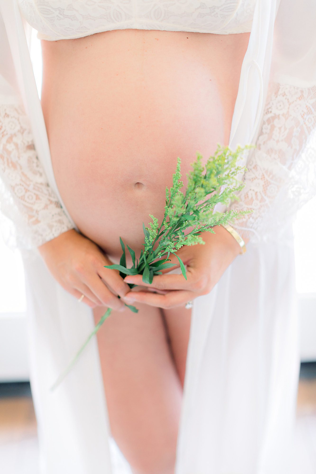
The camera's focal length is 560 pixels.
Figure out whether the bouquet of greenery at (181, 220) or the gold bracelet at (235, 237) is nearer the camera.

The bouquet of greenery.

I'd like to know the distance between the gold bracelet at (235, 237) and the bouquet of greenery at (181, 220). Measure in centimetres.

19 cm.

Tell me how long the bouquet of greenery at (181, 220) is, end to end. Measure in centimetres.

38 cm.

